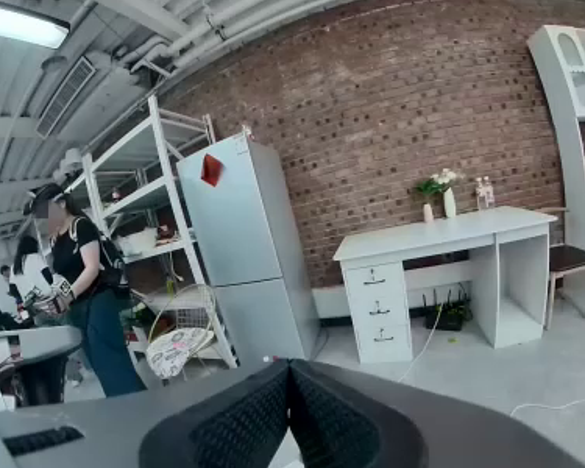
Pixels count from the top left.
### Camera-to-point at (259, 53) range?
A) 6 feet
B) 2 feet
C) 4 feet
D) 3 feet
A

### Is the point at (429, 155) further back in the scene than the desk at (450, 237)?
A) No
B) Yes
B

### Is the point at (423, 242) located more distant from the camera compared to the point at (150, 253)?
A) Yes
B) No
B

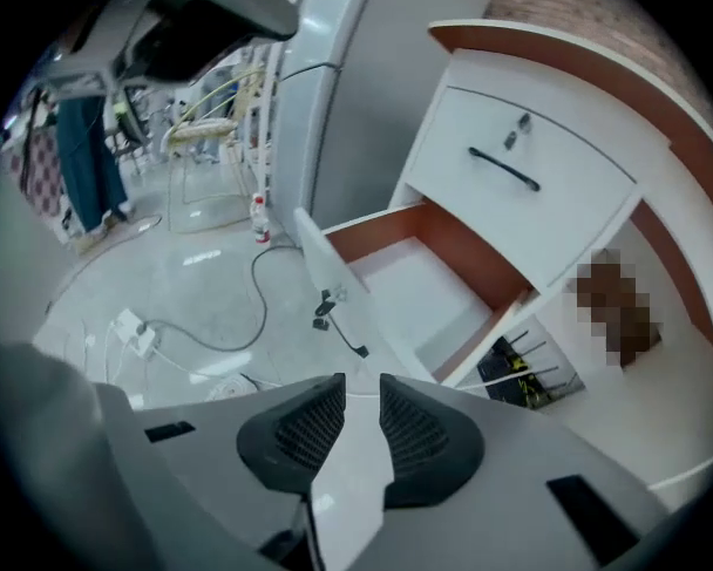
### Camera-to-point at (225, 263) range?
A) 2 feet
B) 1 foot
A

### Is the point at (276, 287) further back in the scene than the point at (266, 374)?
A) Yes
B) No
A

### Is the point at (217, 293) located more distant from the camera compared to the point at (242, 237)?
A) No
B) Yes
A

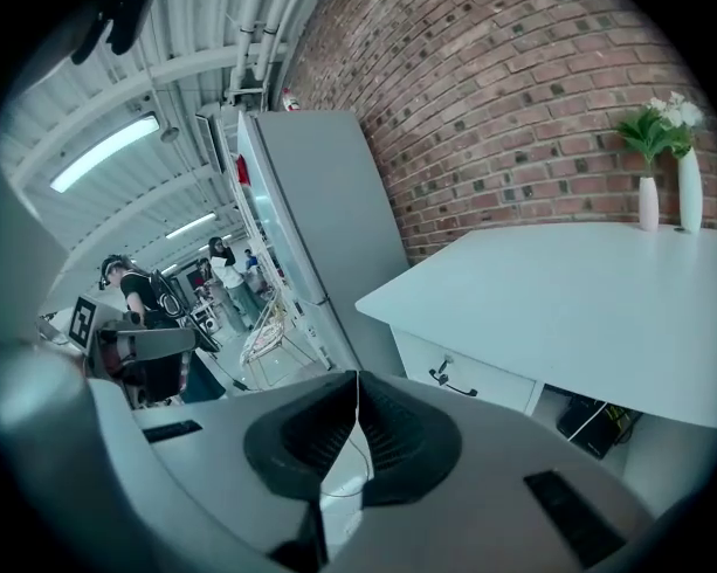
### Camera-to-point at (239, 339) range?
A) 9 feet
B) 12 feet
C) 25 feet
D) 17 feet
A

### Is the point at (347, 235) further back in the scene than the point at (270, 333)?
A) No
B) Yes
A

### Is the point at (259, 207) located more distant from the camera compared to the point at (502, 259)?
A) No
B) Yes
B

